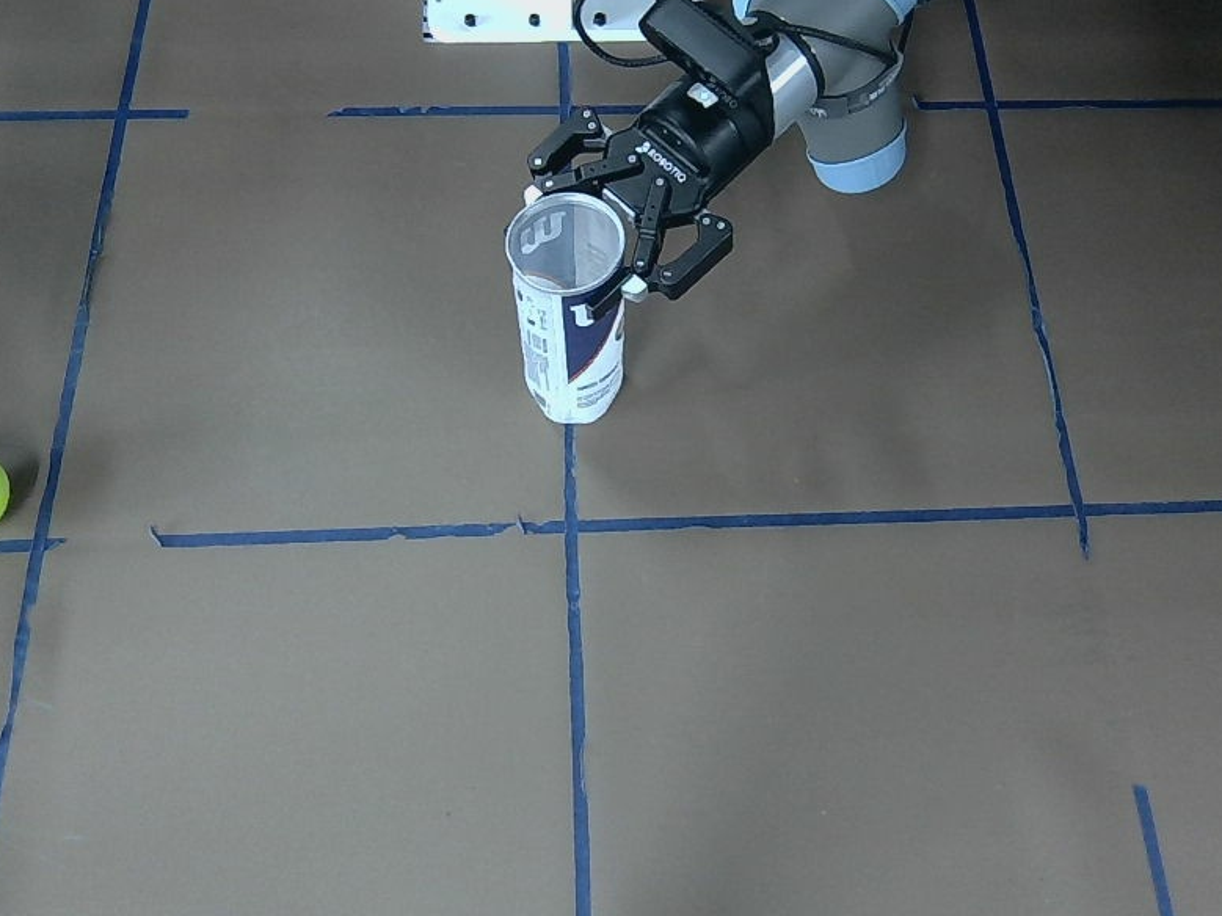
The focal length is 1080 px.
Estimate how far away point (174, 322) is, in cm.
88.9
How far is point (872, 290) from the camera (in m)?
0.930
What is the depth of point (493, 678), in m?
0.782
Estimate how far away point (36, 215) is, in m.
0.925
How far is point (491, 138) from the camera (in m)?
0.974
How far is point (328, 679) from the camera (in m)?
0.781
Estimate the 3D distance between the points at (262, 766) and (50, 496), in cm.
26.8
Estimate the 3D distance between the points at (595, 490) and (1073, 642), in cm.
37.9
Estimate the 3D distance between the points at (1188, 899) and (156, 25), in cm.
111.5
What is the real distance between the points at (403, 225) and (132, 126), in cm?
26.7
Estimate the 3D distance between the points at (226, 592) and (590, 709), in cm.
28.5
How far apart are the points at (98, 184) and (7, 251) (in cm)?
9.2
